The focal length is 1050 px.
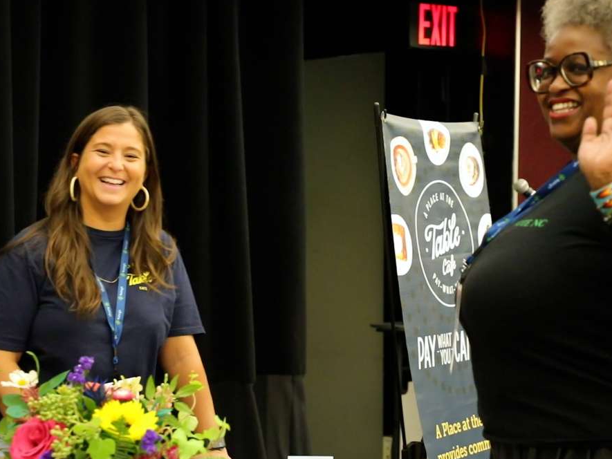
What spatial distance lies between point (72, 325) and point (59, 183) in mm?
380

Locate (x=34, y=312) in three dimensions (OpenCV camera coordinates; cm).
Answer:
(-62, 19, 242)

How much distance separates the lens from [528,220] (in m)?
1.53

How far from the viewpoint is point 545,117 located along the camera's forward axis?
5.16 feet

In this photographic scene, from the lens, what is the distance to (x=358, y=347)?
4.76m

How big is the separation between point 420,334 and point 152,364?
41.9 inches

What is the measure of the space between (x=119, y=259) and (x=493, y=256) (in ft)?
4.10

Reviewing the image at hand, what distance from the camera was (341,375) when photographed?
4818mm

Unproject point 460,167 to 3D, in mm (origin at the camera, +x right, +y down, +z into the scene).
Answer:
(541, -216, 3637)

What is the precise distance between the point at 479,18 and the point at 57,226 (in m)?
2.33

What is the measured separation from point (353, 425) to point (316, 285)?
0.67m

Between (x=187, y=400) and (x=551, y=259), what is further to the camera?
(x=187, y=400)

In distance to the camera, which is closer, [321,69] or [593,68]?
[593,68]

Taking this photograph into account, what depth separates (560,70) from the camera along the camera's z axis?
1.51 m

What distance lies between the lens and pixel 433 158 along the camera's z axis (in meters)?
3.51

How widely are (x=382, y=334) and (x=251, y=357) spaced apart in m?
1.38

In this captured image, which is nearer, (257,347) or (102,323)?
(102,323)

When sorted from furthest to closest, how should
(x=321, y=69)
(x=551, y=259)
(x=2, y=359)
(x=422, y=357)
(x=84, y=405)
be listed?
(x=321, y=69) → (x=422, y=357) → (x=2, y=359) → (x=84, y=405) → (x=551, y=259)

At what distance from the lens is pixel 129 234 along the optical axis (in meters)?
2.60

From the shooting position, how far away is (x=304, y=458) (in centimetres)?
193

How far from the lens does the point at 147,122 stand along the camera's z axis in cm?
318

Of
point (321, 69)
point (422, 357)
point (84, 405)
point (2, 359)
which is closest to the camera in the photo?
point (84, 405)

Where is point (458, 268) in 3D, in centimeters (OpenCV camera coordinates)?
(52, 13, 355)
